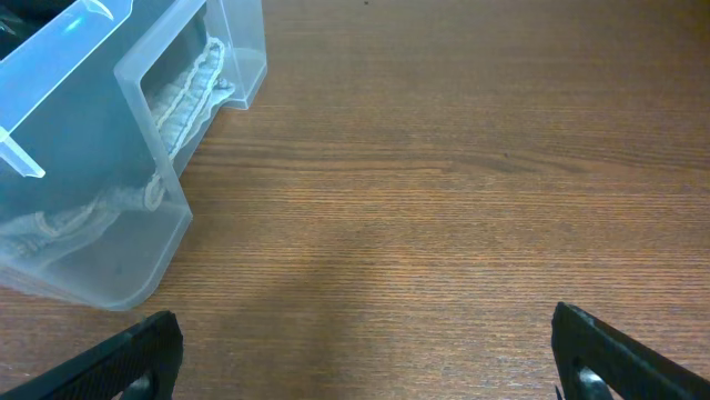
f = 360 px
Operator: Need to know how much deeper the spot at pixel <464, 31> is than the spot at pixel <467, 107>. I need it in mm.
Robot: around 67 mm
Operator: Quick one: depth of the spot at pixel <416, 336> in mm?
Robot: around 192 mm
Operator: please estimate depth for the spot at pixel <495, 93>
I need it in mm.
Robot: around 308 mm
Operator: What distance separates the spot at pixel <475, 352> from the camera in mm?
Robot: around 187 mm
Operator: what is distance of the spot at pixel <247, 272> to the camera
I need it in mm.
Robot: around 211 mm
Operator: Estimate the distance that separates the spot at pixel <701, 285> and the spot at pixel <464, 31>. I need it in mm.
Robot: around 284 mm
